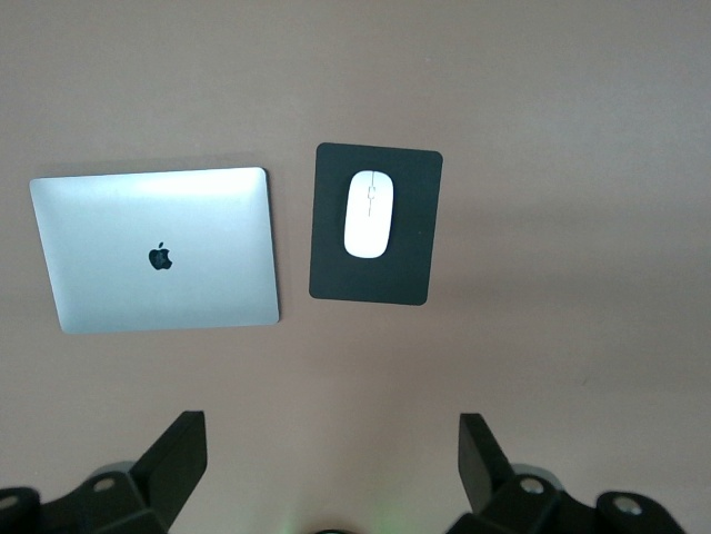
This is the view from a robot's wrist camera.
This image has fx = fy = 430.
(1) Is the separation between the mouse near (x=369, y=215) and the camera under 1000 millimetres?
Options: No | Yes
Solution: Yes
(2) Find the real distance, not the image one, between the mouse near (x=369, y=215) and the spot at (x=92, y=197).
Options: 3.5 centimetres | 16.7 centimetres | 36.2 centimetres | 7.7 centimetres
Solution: 36.2 centimetres
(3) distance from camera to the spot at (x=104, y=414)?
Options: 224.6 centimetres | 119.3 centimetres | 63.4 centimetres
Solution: 63.4 centimetres
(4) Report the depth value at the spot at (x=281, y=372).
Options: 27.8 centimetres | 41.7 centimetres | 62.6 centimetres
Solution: 62.6 centimetres
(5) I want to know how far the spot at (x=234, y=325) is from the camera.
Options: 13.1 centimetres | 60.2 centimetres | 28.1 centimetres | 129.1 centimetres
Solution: 60.2 centimetres
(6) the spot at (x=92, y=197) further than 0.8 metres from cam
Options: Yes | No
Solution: No
